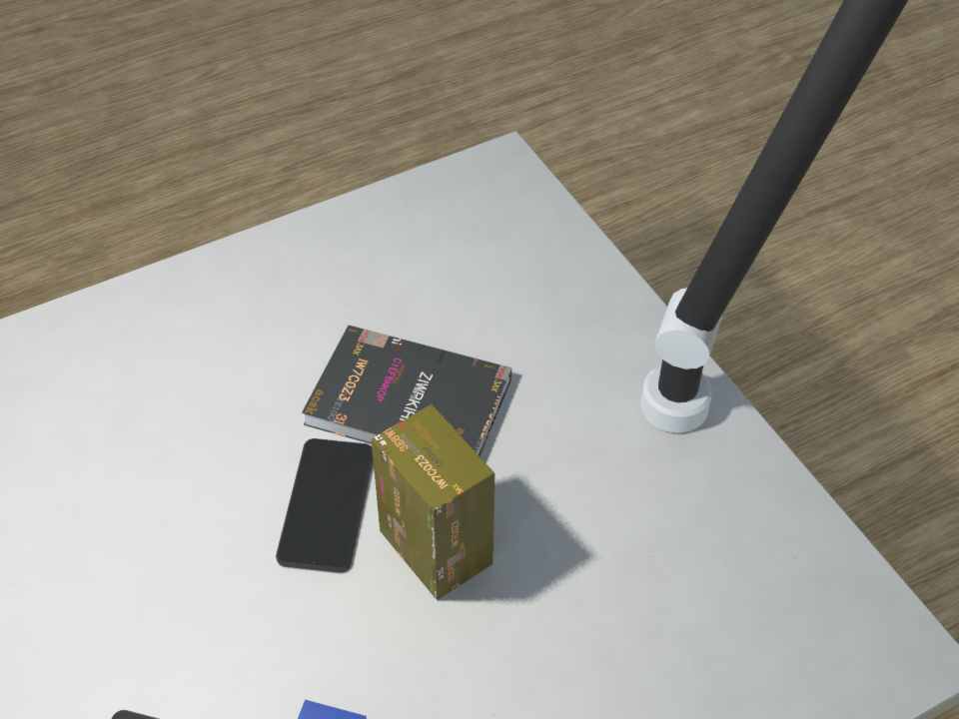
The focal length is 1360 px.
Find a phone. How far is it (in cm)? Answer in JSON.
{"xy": [326, 505], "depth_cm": 132.8}
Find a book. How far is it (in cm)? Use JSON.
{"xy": [402, 385], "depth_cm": 140.7}
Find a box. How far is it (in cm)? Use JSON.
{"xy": [435, 500], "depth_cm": 116.0}
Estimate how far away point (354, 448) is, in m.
1.372
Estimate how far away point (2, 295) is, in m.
2.436
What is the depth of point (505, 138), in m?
1.688
